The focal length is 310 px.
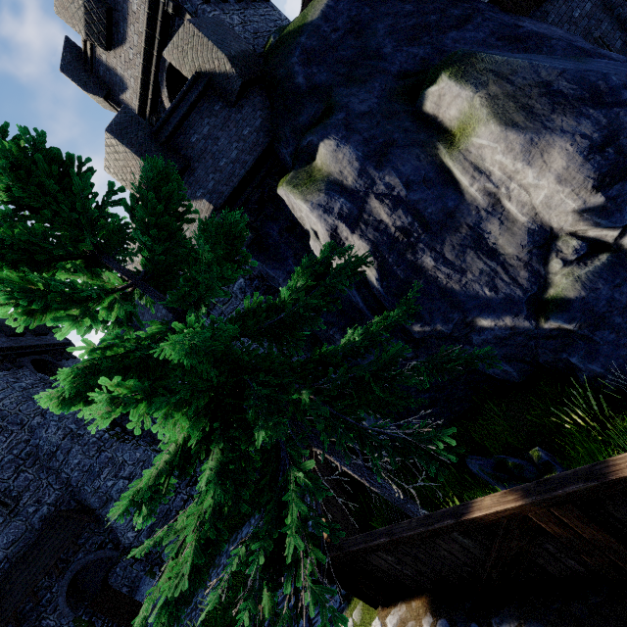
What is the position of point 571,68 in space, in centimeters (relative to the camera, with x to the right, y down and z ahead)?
(458, -435, 556)

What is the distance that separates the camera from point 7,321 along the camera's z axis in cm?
393

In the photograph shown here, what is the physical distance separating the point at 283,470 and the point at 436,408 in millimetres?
5319

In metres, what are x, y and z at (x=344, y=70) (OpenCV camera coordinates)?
(0.80, -6.27, 8.08)

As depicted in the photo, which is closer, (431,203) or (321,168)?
(431,203)

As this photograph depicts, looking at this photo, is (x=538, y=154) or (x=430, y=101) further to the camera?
(x=430, y=101)

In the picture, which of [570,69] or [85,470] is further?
[85,470]

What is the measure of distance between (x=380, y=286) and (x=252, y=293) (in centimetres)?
556

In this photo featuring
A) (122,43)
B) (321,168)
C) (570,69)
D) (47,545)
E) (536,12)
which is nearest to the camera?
(570,69)

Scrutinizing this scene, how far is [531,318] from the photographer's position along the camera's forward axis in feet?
19.7

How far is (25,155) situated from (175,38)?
6.58 m

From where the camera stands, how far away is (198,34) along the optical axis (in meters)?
7.81

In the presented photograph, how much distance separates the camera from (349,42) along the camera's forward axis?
835 centimetres

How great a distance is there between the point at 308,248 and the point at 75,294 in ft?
20.4

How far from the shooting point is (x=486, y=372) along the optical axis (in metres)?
7.19

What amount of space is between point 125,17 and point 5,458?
18.8 metres

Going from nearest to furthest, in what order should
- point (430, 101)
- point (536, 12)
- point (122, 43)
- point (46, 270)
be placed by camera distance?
point (46, 270) < point (430, 101) < point (536, 12) < point (122, 43)

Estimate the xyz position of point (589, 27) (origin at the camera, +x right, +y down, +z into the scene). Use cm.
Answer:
(829, -858, 942)

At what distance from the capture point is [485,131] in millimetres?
5973

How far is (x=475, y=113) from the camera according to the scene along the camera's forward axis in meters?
6.07

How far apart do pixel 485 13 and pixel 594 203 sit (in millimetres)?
6361

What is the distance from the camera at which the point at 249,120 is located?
8.80 metres

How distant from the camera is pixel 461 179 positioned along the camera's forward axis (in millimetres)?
6410
